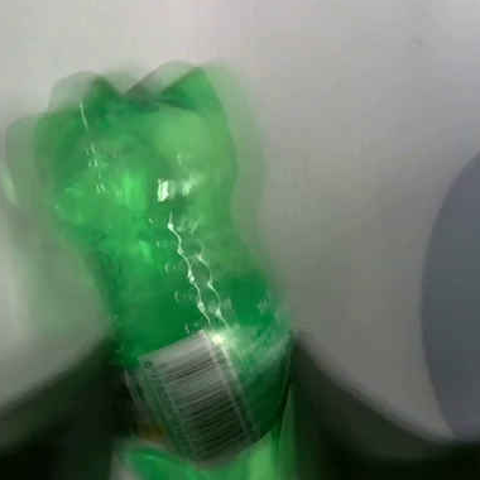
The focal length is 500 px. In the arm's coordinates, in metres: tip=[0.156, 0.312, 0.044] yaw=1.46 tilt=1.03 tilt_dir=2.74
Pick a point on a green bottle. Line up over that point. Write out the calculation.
Green bottle: at (180, 317)
Going straight down, the gripper lands at: (209, 341)
Error right in the picture ≈ -0.020 m
Error up in the picture ≈ 0.007 m
Picture right, in the arm's axes = (cos(yaw), sin(yaw)) = (cos(1.46), sin(1.46)) = (0.111, 0.994)
Picture up, in the arm's axes = (-sin(yaw), cos(yaw)) = (-0.994, 0.111)
Move = error right * picture right + error up * picture up = -0.020 * (0.111, 0.994) + 0.007 * (-0.994, 0.111) = (-0.009, -0.019) m
New position = tip + move = (0.156, 0.312) + (-0.009, -0.019) = (0.147, 0.293) m
Distance to move = sqrt((-0.009)^2 + (-0.019)^2) = 0.021 m
Lined up already (within 0.02 m)? 0.021 >= 0.02, so no
